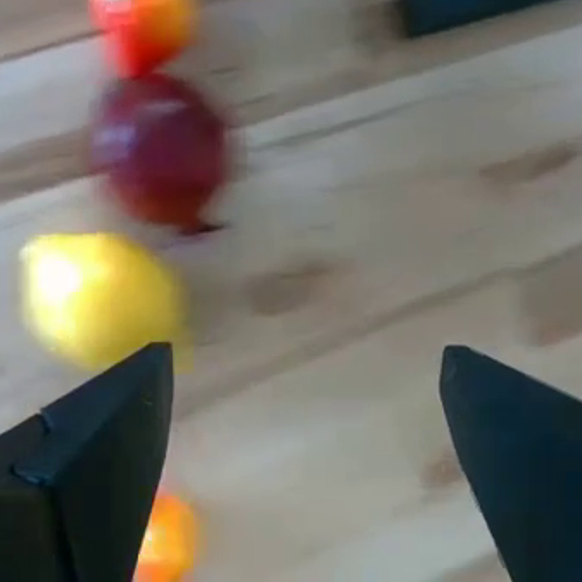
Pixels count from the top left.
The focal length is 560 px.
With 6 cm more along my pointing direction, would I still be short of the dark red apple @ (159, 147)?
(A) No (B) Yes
B
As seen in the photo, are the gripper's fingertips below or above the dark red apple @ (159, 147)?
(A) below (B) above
A
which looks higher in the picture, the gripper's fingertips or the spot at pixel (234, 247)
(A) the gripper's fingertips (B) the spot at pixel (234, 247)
B
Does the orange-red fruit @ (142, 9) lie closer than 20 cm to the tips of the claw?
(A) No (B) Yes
B
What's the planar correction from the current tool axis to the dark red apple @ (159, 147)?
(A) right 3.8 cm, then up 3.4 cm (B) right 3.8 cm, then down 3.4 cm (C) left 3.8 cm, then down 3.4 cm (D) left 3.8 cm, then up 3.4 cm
D
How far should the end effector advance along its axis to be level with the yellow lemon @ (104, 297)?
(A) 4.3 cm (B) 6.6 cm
B
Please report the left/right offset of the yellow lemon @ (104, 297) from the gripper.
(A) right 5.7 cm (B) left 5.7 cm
B
